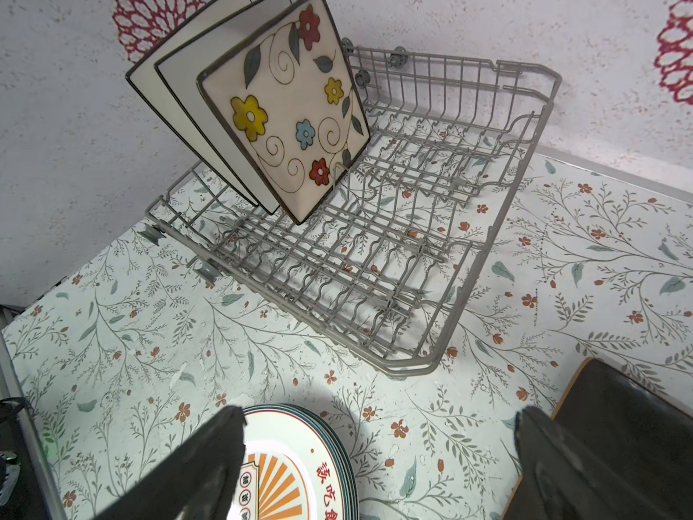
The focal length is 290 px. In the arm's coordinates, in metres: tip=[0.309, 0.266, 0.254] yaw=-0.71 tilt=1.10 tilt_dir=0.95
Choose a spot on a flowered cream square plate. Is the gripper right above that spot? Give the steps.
Flowered cream square plate: at (278, 92)
Going straight down, the gripper lands at: (422, 462)
Gap right in the picture ≈ -0.140 m
Gap up in the picture ≈ 0.368 m
Picture right, in the arm's axes = (cos(yaw), sin(yaw)) = (cos(-0.71), sin(-0.71)) = (0.758, -0.652)
Picture up, in the arm's axes = (-sin(yaw), cos(yaw)) = (0.652, 0.758)
Move = gap right × picture right + gap up × picture up = -0.140 × (0.758, -0.652) + 0.368 × (0.652, 0.758) = (0.134, 0.370) m
Target = tip + move = (0.309, 0.266) + (0.134, 0.370) = (0.443, 0.636) m
Distance to move = √(0.134² + 0.370²) = 0.394 m
Lined up (within 0.02 m)? 0.394 ≥ 0.02, so no
